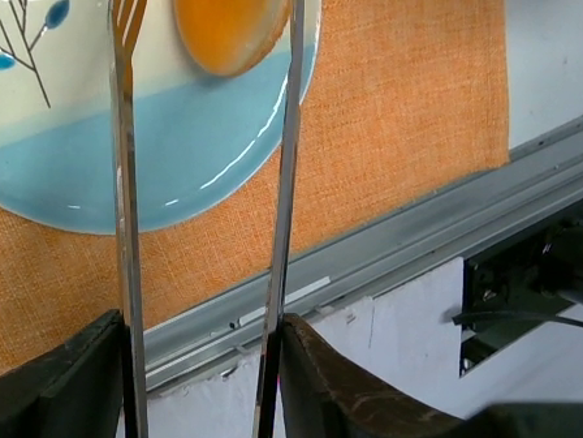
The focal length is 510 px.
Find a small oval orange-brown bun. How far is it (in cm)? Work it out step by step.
Position in the image: (232, 5)
Endpoints: (176, 12), (288, 12)
Apparent span = 288 - 176 = 112 px
Actual span ≈ 4.8 cm
Depth = focal length · actual span / apparent span = 510 · 4.8 / 112 = 21.9 cm
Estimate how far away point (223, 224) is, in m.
0.29
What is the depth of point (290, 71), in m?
0.27
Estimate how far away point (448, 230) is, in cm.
38.2
